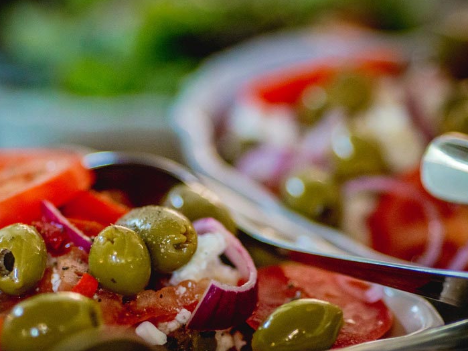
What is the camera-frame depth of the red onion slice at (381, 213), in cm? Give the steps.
Edges: (341, 221), (443, 221)
Actual size across the line of sight ~ 3.5 cm
Size in the image = 443 - 341 = 102 px
Focal length ~ 1200 px
Depth = focal length * actual size / size in the image = 1200 * 3.5 / 102 = 41.2 cm
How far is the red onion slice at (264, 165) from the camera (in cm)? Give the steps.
Edges: (243, 154), (283, 174)
Actual size across the line of sight ~ 1.7 cm
Size in the image = sqrt((283 - 243)**2 + (174 - 154)**2) = 45 px
Depth = focal length * actual size / size in the image = 1200 * 1.7 / 45 = 45.3 cm
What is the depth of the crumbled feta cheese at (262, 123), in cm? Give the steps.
Edges: (226, 120), (298, 129)
Actual size across the line of sight ~ 2.9 cm
Size in the image = sqrt((298 - 226)**2 + (129 - 120)**2) = 73 px
Depth = focal length * actual size / size in the image = 1200 * 2.9 / 73 = 47.7 cm
